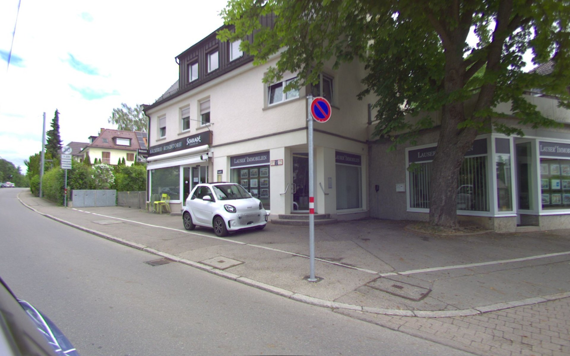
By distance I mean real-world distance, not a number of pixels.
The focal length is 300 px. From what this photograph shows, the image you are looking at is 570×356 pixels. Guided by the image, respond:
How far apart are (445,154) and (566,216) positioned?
16.1 ft

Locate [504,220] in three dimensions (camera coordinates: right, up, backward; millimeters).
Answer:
(6576, -1232, -8696)

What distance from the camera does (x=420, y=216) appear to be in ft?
35.8

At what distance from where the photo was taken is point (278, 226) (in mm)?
10282

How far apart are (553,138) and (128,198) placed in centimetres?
2304

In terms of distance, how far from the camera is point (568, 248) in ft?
22.6

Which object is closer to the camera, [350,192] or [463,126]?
[463,126]

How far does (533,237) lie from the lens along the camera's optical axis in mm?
7978

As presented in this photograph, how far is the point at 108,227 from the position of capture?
1143 cm

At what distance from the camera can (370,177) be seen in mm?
13299

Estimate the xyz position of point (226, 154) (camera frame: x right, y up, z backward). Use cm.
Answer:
(-239, 97, -1322)

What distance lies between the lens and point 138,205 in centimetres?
1987

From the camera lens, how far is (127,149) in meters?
54.1

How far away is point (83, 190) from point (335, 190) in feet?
65.2

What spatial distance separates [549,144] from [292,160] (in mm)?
8443

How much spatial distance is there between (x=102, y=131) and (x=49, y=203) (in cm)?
3375

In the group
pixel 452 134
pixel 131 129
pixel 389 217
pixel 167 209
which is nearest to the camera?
pixel 452 134

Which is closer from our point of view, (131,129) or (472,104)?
(472,104)

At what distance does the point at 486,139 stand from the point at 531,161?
228 centimetres

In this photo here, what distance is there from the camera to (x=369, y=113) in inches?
538

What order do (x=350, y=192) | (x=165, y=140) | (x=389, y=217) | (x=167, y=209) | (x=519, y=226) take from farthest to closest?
(x=165, y=140) > (x=167, y=209) > (x=350, y=192) > (x=389, y=217) > (x=519, y=226)

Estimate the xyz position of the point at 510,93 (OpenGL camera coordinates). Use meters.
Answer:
(6.51, 2.30, -8.40)
